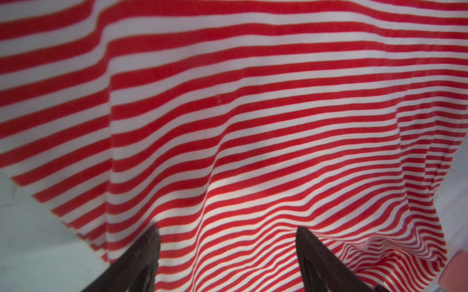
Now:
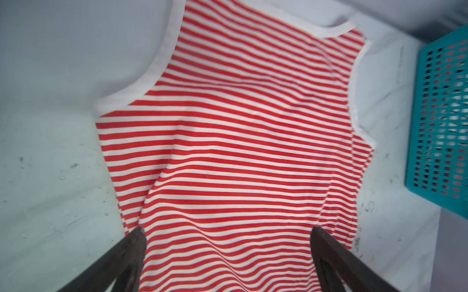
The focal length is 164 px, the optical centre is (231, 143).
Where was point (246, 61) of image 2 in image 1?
out of view
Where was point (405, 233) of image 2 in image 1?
out of view
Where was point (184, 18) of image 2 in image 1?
out of view
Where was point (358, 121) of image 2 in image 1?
out of view
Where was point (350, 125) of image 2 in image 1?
out of view
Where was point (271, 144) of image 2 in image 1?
out of view
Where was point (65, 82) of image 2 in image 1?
out of view
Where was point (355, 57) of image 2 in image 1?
out of view
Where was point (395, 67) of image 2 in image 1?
out of view
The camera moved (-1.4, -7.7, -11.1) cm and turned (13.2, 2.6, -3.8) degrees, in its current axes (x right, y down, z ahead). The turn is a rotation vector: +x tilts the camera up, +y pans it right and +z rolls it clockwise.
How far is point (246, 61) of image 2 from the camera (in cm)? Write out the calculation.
In image 1: out of view, so can't triangulate
Depth ≈ 19.8 cm
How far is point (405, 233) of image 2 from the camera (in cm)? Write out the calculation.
In image 1: out of view, so can't triangulate
Depth ≈ 36.5 cm
